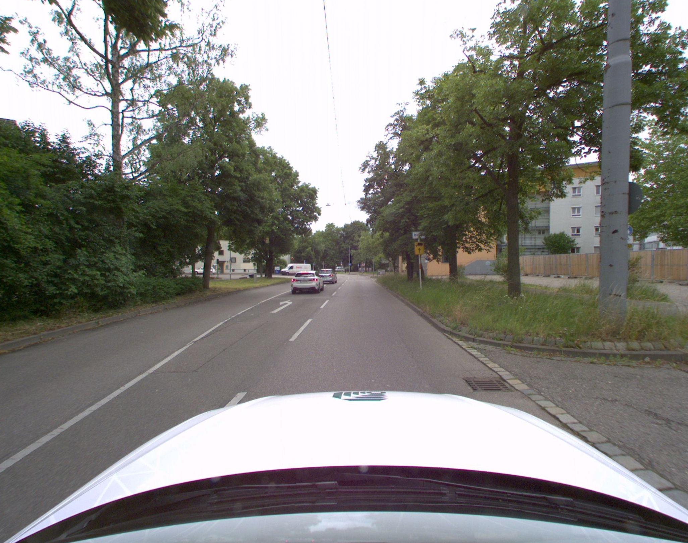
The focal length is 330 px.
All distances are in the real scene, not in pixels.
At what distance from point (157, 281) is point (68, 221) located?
168 inches

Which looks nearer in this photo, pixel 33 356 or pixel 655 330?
pixel 655 330

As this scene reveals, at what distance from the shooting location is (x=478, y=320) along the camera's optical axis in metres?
7.09

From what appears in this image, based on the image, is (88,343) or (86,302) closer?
(88,343)

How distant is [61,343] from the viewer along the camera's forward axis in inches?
294

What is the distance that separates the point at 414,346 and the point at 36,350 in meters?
7.74

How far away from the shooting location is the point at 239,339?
24.7 feet

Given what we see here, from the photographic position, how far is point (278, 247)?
4264cm

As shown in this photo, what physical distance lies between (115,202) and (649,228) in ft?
120

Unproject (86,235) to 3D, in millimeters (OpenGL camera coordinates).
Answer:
(-7876, 1095, -10269)

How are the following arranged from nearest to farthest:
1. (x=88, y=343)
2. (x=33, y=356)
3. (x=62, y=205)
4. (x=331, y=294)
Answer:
1. (x=33, y=356)
2. (x=88, y=343)
3. (x=62, y=205)
4. (x=331, y=294)

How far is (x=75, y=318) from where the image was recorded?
371 inches

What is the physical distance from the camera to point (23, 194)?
27.6ft

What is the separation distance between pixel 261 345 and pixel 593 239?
50436 millimetres

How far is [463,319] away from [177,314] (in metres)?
10.00

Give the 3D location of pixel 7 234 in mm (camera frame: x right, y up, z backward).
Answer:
(-7478, 823, -7535)

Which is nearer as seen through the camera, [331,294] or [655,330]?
[655,330]

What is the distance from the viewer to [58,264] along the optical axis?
9584mm

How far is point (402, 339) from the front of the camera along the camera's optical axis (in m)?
7.10

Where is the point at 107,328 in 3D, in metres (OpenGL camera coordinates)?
(-6.44, -1.54, -9.15)

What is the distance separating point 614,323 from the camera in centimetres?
549

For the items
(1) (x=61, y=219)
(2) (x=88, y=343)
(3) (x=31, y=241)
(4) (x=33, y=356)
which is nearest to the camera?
(4) (x=33, y=356)

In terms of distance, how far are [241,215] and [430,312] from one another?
14.0 meters
